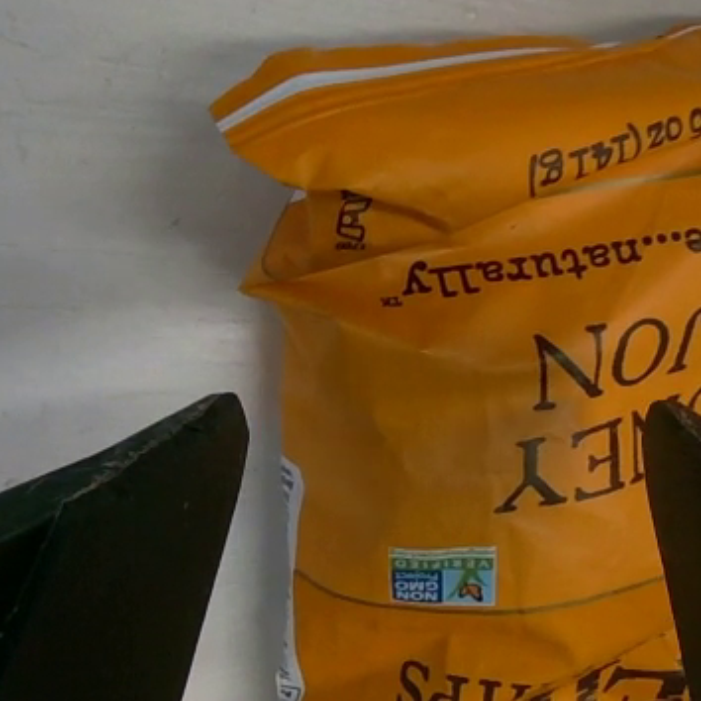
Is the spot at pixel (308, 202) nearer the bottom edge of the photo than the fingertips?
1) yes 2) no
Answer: 2)
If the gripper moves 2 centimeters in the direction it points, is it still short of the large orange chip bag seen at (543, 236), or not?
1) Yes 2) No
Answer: 1)
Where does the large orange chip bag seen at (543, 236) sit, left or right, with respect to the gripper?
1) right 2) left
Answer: 1)
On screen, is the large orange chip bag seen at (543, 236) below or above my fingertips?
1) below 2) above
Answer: 2)
